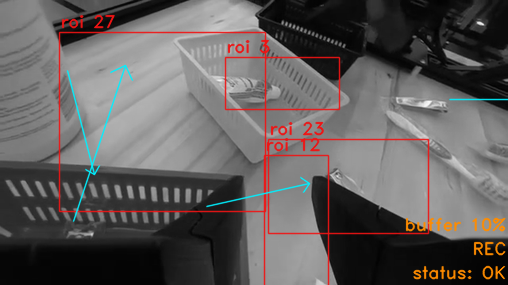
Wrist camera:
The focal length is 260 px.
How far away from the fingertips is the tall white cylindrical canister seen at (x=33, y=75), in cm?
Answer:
roughly 17.4 centimetres
